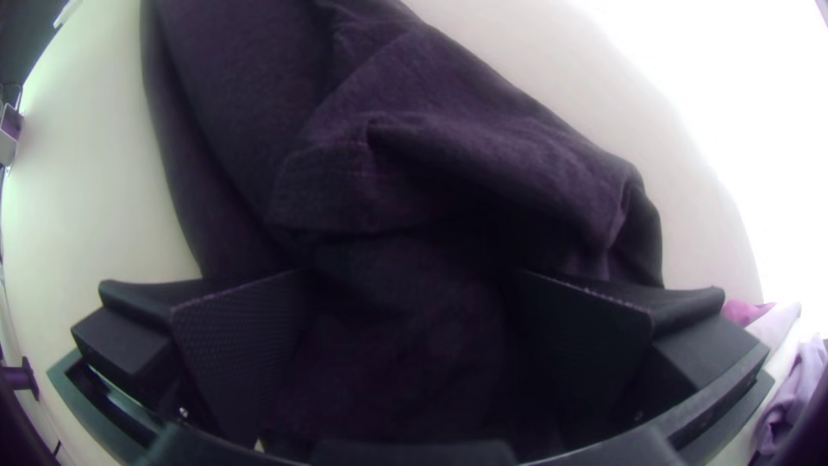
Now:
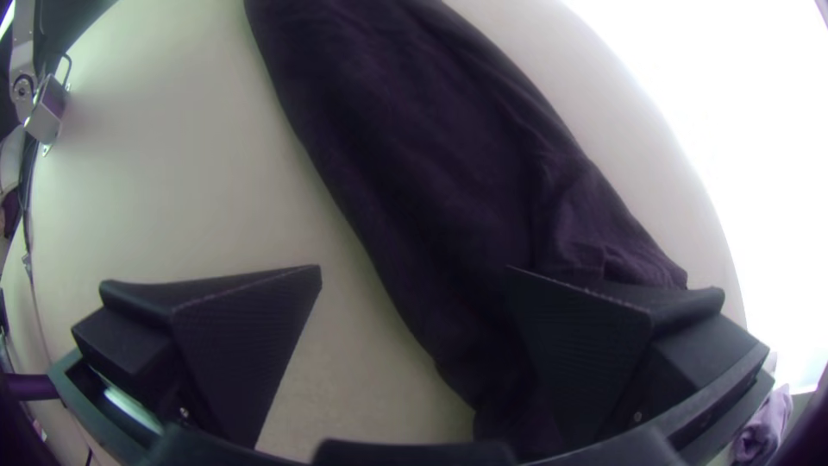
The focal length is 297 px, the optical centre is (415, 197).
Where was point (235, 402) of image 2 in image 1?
on the gripper
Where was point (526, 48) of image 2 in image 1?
out of view
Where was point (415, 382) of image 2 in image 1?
hidden
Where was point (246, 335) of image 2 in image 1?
on the gripper
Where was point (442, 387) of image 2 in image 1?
hidden
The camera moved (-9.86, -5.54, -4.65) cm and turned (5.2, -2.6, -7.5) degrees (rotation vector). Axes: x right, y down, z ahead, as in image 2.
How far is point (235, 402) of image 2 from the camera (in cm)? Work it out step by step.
In image 1: it moves with the camera, so can't triangulate
Estimated depth ~ 4.9 cm
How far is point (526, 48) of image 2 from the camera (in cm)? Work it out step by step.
In image 1: out of view, so can't triangulate
Estimated depth ~ 23.1 cm
